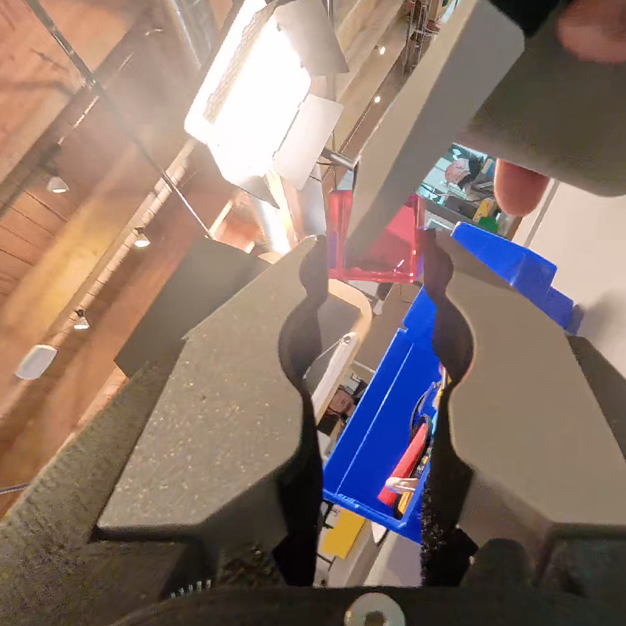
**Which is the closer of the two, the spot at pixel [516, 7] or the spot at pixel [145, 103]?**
spot at pixel [516, 7]

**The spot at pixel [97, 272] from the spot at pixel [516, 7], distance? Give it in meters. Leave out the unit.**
4.047

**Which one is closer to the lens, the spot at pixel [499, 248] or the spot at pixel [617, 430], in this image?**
spot at pixel [617, 430]

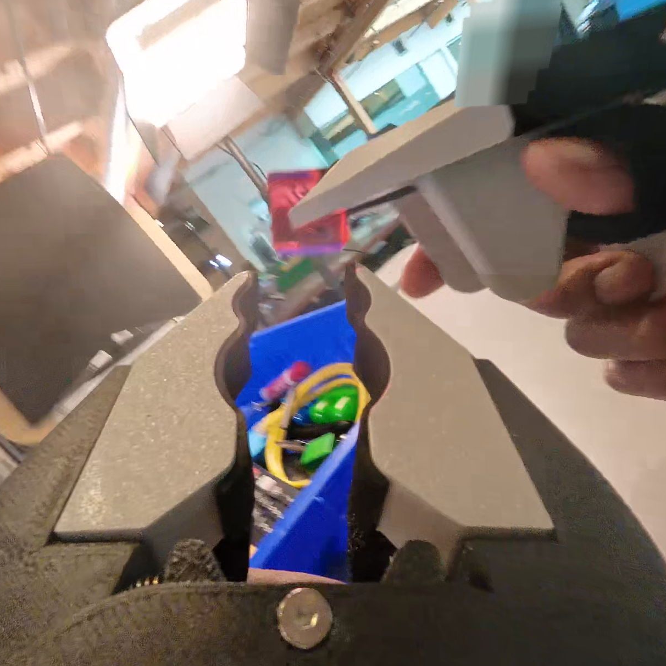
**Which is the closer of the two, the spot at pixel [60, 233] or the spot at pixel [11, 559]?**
spot at pixel [11, 559]

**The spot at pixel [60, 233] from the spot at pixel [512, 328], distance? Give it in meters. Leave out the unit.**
0.637

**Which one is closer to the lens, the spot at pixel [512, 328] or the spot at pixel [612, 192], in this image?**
spot at pixel [612, 192]

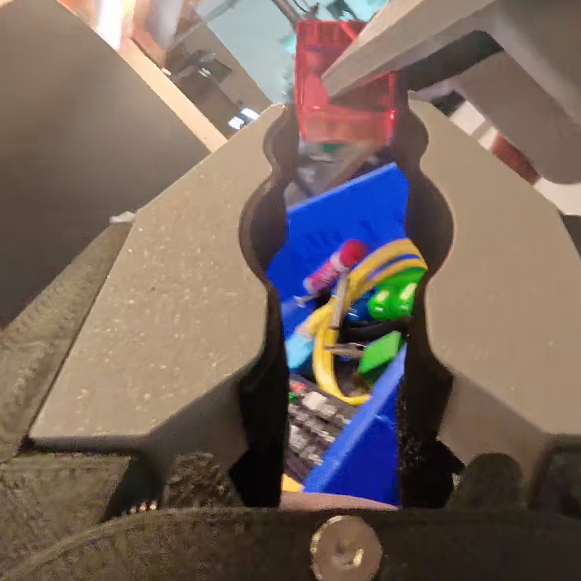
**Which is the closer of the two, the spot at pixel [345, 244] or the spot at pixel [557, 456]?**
spot at pixel [557, 456]

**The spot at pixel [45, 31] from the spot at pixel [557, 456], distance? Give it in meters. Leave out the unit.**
0.809

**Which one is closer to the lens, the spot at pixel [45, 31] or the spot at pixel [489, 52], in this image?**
spot at pixel [489, 52]

